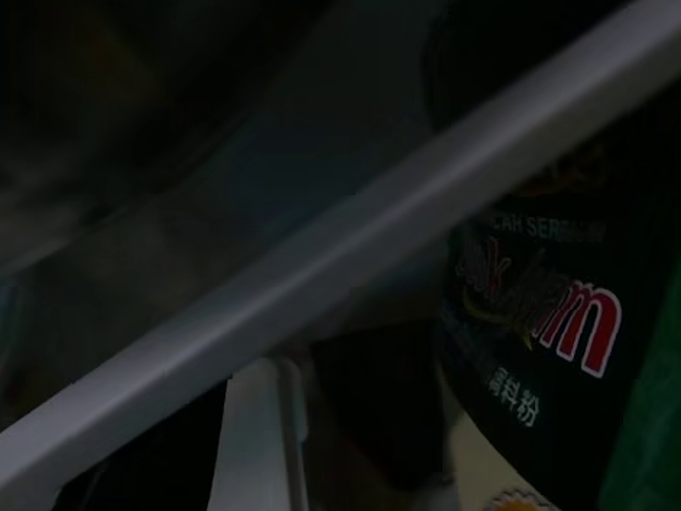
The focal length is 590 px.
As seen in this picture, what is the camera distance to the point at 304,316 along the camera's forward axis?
6.5 cm

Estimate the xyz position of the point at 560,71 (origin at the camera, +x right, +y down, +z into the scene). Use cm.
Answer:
(2.5, -2.1, 6.5)

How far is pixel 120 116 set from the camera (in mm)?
65

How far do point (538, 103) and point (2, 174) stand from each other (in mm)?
59

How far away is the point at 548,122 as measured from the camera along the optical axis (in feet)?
0.205

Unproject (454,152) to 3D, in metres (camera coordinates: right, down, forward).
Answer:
(0.013, -0.012, 0.067)

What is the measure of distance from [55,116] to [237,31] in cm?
2.2

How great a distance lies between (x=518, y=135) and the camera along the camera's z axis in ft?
0.207

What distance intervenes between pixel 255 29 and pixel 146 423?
0.150ft

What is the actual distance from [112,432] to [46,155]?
3.0 centimetres

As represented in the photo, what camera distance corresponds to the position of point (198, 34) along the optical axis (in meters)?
0.064

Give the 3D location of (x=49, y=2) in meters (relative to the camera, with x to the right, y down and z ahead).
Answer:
(-0.026, -0.023, 0.053)

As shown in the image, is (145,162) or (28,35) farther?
(145,162)

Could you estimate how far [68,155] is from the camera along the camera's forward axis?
0.213ft

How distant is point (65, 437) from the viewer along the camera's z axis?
0.202ft

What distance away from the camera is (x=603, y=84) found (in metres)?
0.060

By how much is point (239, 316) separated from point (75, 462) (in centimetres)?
2.4

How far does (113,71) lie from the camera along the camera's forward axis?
0.061 m
